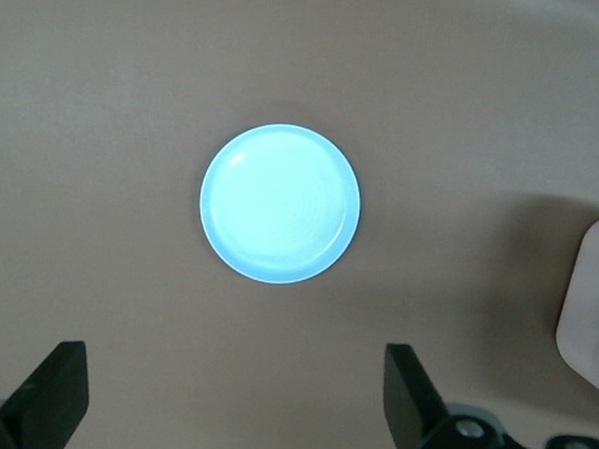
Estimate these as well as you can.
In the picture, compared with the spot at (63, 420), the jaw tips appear higher.
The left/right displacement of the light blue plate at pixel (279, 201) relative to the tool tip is 2.4 cm right.
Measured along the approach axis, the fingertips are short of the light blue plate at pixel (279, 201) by 43.9 cm.
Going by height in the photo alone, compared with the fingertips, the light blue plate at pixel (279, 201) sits higher.
